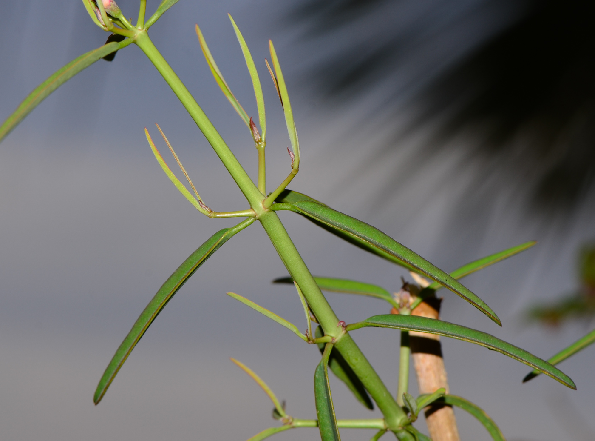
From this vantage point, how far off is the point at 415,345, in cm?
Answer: 17cm.
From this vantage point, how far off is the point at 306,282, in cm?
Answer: 12cm.
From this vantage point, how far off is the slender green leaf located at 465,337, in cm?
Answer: 12cm.
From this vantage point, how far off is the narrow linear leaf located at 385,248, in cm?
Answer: 11cm.
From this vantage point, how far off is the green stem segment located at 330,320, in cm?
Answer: 13cm.
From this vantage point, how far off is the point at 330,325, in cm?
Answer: 13cm.
